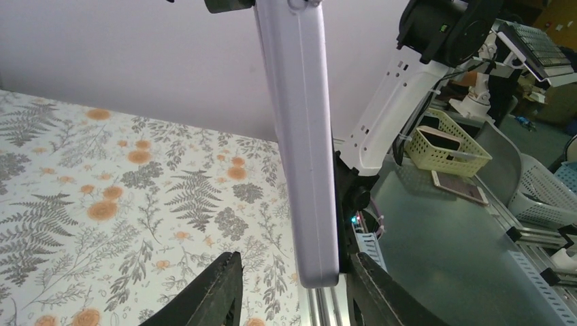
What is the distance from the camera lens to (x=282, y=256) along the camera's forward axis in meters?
0.49

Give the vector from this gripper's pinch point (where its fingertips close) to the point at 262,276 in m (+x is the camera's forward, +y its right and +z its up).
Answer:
(0.359, -0.044, -0.143)

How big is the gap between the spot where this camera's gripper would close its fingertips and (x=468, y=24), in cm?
37.2

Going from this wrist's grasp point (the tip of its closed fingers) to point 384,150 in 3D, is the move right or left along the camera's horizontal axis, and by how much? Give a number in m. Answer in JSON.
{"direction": "right", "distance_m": 0.144}

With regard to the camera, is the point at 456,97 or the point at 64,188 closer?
the point at 64,188

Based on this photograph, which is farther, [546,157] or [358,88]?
[546,157]

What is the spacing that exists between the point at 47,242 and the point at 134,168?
0.19 m

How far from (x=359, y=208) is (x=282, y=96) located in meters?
0.46

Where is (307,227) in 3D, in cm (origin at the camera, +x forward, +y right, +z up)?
(7.9, 0.5, -1.7)

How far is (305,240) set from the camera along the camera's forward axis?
0.08 metres

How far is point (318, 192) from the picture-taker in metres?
0.07

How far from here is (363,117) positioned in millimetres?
459

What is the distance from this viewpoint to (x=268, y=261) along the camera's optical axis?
0.48 metres

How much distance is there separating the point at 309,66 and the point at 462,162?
924mm

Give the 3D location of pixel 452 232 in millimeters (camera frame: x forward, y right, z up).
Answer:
(664, 369, -160)

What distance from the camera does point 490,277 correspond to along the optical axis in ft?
1.93

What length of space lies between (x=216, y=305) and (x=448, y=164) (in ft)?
2.98

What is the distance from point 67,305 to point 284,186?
1.313ft

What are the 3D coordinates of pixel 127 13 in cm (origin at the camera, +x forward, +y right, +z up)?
(61.4, -34.1, 31.4)

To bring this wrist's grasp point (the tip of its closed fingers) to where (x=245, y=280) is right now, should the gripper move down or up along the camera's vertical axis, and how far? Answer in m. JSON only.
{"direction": "down", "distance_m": 0.143}

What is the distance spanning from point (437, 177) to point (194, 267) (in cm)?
69.2

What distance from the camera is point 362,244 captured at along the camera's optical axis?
0.56 m

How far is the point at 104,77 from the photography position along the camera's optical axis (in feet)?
2.25

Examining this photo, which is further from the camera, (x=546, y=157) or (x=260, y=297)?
(x=546, y=157)

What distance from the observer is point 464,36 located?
0.34 m

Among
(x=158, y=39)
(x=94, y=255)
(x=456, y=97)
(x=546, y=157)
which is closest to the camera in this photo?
(x=94, y=255)

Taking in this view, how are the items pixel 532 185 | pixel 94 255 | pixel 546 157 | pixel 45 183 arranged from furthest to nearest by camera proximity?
pixel 546 157, pixel 532 185, pixel 45 183, pixel 94 255
